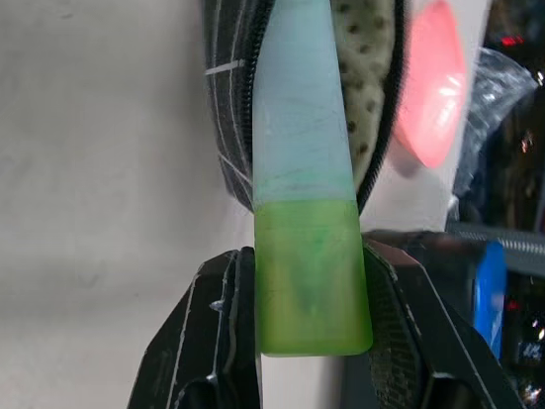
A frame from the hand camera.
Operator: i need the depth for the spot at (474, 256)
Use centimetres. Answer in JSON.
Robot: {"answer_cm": 30.0}
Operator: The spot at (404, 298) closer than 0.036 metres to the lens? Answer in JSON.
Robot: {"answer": false}
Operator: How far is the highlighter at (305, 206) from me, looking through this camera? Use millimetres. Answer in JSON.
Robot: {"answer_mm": 91}
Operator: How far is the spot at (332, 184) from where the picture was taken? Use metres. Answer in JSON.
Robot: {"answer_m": 0.093}
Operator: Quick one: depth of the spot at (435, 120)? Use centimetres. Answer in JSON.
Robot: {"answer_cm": 42.8}
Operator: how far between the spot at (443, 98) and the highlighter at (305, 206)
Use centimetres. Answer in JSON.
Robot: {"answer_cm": 40.3}
